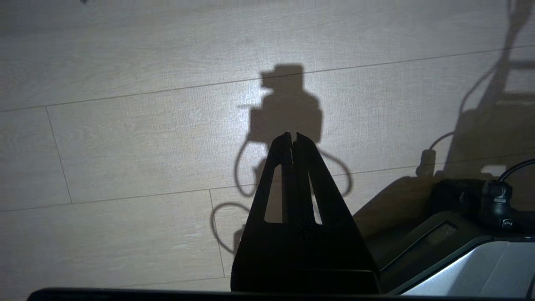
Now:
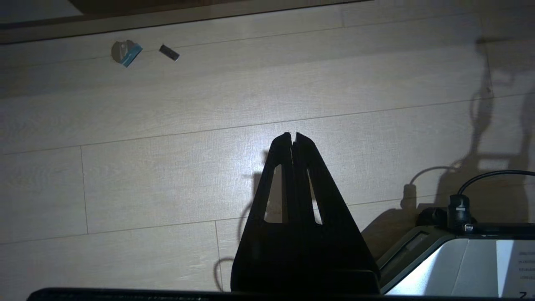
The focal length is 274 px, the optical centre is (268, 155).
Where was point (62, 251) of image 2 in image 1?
[47, 221]
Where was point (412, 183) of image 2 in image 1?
[432, 148]
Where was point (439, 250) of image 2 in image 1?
[470, 253]
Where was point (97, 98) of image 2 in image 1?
[54, 46]
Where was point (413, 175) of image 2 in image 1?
[435, 139]
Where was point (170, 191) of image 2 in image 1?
[156, 158]
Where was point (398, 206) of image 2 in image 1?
[413, 174]
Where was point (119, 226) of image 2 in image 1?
[105, 196]
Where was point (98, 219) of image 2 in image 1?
[80, 188]
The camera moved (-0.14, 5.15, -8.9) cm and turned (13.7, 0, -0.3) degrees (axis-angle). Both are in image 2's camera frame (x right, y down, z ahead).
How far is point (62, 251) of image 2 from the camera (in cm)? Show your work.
Match in image 1: (47, 221)
Lens distortion: small
Corrected for the turn = (47, 221) rotated by (-13.7, 0, 0.3) degrees = (26, 295)
Disparity in y = 295 - 251 = 44 px
Pixels from centre = 295 - 155 = 140 px
Depth = (focal length * move down - pixels from centre * move ahead) / disparity = (274 * 5.15 - 140 * (-8.9)) / 44 = (1411.1 - (-1246)) / 44 = 2657.1 / 44 = 60.4 cm
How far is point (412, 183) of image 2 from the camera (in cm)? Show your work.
Match in image 1: (432, 148)
Lens distortion: small
Corrected for the turn = (432, 148) rotated by (-13.7, 0, 0.3) degrees = (436, 215)
Disparity in y = 215 - 183 = 32 px
Pixels from centre = 215 - 155 = 60 px
Depth = (focal length * move down - pixels from centre * move ahead) / disparity = (274 * 5.15 - 60 * (-8.9)) / 32 = (1411.1 - (-534)) / 32 = 1945.1 / 32 = 60.8 cm
